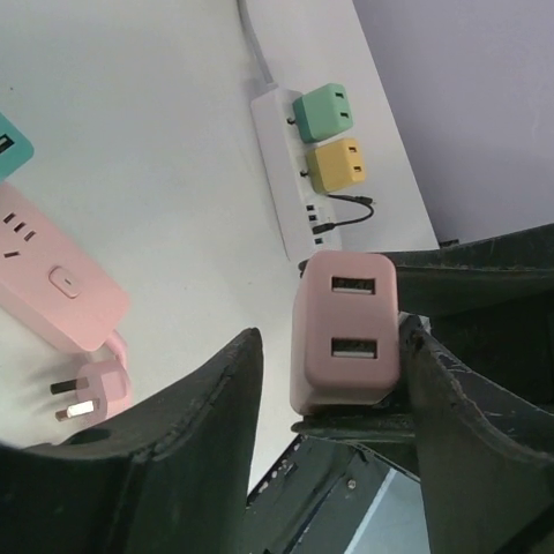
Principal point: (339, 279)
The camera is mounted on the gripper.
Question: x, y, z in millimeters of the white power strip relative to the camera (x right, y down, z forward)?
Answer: (-54, -96, 455)

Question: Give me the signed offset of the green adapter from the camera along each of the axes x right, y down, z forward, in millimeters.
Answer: (-13, -148, 441)

